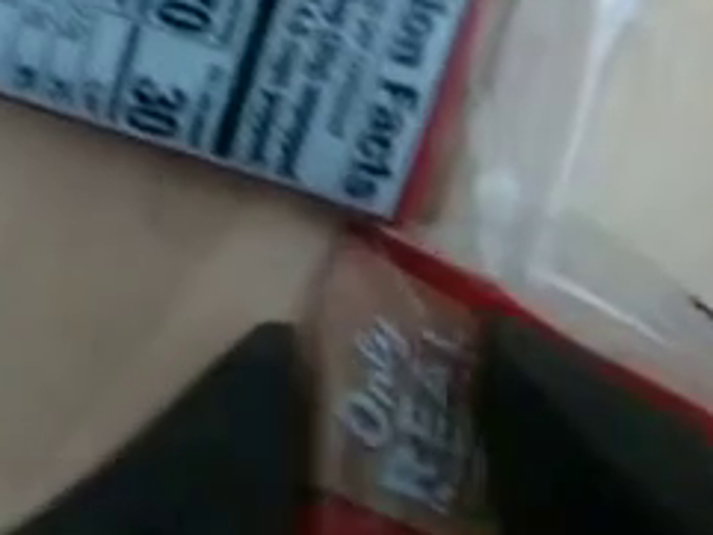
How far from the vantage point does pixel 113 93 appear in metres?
0.085

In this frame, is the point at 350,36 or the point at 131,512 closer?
the point at 131,512

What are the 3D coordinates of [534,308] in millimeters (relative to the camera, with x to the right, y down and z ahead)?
(18, 4, 101)

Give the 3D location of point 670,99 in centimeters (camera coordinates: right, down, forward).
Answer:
(3.3, -1.8, 10.5)

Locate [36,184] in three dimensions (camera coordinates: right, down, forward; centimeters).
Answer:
(-3.2, -0.8, 9.2)

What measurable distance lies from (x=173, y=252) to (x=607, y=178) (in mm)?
46

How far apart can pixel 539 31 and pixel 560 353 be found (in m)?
0.032

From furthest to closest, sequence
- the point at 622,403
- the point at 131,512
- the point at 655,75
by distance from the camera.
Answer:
1. the point at 655,75
2. the point at 622,403
3. the point at 131,512

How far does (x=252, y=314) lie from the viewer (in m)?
0.097

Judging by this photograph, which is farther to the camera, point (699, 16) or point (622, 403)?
point (699, 16)

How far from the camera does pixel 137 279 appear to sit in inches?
3.72

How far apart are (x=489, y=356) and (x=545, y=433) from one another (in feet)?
0.049

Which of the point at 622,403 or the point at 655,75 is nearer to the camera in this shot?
the point at 622,403

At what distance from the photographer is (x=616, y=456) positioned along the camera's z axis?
0.243 feet

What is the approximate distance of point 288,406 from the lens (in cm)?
8.7

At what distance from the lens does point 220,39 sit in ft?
0.279

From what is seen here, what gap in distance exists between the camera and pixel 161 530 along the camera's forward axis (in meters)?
0.061

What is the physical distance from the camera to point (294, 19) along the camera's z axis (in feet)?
0.281

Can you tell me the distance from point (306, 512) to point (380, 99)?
42 millimetres

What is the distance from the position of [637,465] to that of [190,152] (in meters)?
0.046

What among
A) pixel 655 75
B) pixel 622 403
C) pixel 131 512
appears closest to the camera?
pixel 131 512

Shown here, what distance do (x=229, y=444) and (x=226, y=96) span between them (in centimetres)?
3.2

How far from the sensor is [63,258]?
0.093 metres
